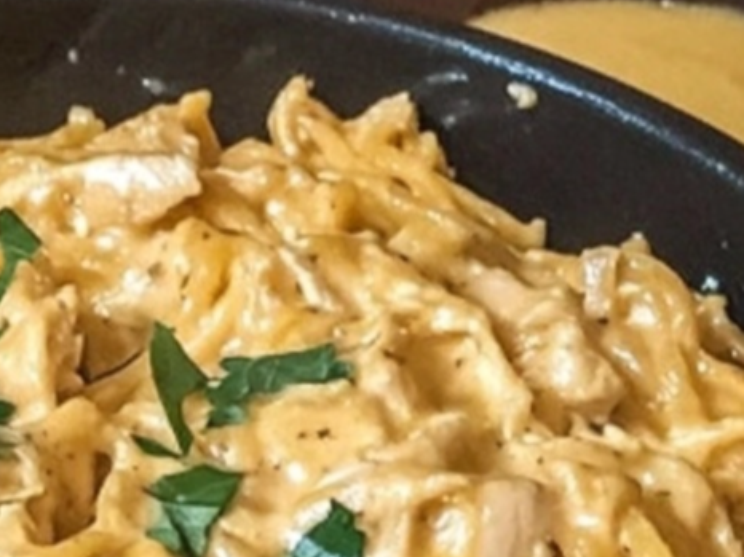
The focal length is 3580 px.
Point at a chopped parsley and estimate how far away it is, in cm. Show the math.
Position in the image: (227, 385)
Opposite edges: (158, 398), (345, 359)
Apparent size = sqrt((345 - 158)^2 + (398 - 359)^2) = 191 px
Actual size: about 3.6 cm
Depth = focal length * actual size / apparent size = 3580 * 3.6 / 191 = 67.5 cm
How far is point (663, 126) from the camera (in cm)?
73.2
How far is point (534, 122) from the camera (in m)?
0.762
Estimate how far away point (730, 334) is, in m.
0.722
